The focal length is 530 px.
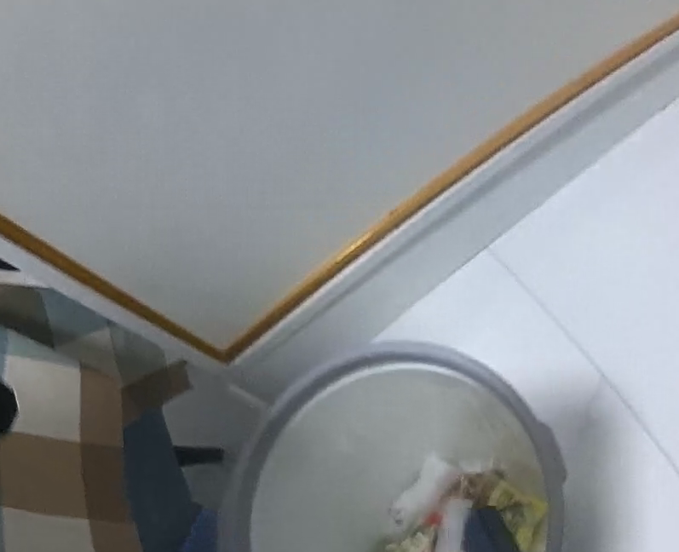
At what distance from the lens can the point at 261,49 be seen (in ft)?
1.079

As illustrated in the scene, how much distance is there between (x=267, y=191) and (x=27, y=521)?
29.3 centimetres

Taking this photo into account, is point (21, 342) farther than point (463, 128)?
No

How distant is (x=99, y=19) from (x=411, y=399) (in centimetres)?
31.0

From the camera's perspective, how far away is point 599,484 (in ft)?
1.270

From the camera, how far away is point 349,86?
375mm

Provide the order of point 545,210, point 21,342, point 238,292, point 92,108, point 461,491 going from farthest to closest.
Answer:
1. point 545,210
2. point 238,292
3. point 461,491
4. point 21,342
5. point 92,108

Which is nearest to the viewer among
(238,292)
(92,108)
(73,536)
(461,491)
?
(73,536)

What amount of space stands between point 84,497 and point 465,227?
1.386 ft

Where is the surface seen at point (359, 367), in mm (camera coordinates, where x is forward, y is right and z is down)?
(301, 12, 53)

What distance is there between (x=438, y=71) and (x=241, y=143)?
16.5 centimetres

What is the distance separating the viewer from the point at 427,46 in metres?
0.377

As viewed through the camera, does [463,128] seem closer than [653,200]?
Yes

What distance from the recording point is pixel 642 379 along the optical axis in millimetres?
412

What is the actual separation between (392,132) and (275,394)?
1.012 ft

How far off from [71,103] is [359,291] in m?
0.321

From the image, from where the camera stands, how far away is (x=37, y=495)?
0.276m

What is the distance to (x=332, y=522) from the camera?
14.50 inches

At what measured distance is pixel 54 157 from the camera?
0.307m

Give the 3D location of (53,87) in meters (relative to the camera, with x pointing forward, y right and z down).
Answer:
(0.279, -0.175, -0.126)

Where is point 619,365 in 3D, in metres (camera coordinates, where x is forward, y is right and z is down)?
(0.430, 0.259, 0.073)

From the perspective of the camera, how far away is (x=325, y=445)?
341 millimetres

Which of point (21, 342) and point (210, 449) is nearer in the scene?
point (21, 342)
